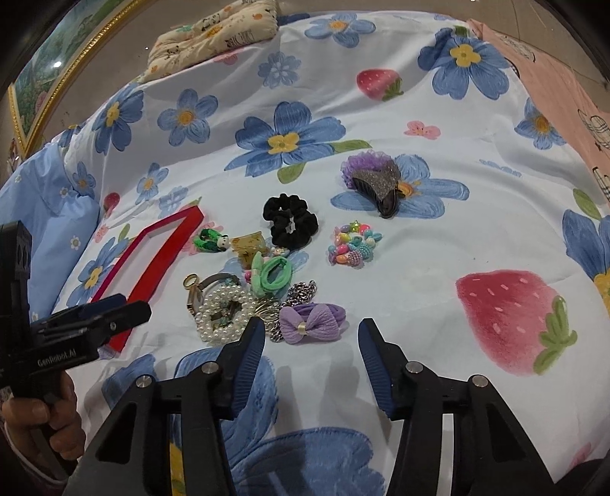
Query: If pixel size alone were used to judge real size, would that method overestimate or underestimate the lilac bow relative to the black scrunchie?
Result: overestimate
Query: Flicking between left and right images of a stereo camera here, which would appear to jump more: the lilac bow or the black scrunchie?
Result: the lilac bow
